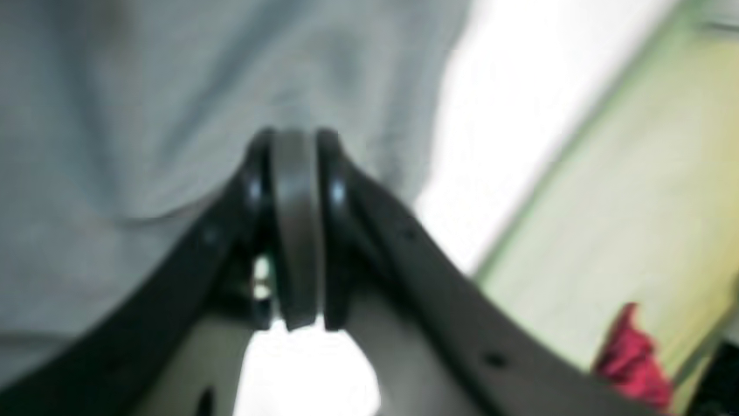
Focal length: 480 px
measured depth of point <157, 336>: 5.8 cm.
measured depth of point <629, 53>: 34.7 cm.
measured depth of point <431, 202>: 26.4 cm.
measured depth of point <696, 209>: 62.3 cm.
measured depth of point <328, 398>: 27.2 cm.
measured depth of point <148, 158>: 15.2 cm.
